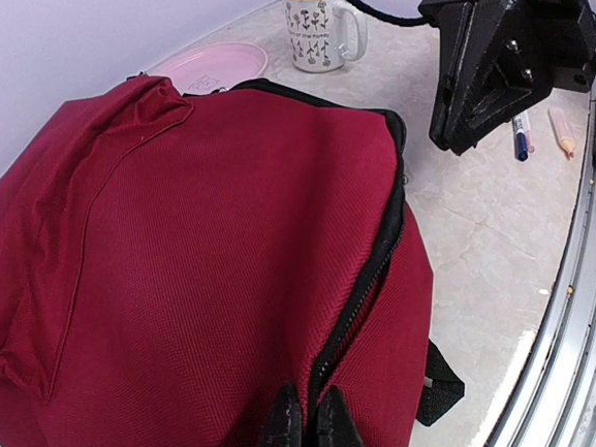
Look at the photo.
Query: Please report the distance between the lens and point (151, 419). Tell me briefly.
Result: 12 centimeters, roughly.
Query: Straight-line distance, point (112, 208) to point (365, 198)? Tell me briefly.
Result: About 14 centimeters apart.
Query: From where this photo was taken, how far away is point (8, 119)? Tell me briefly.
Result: Roughly 46 centimeters from the viewpoint.
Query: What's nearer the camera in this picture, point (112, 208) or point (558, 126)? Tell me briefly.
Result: Point (112, 208), it seems.
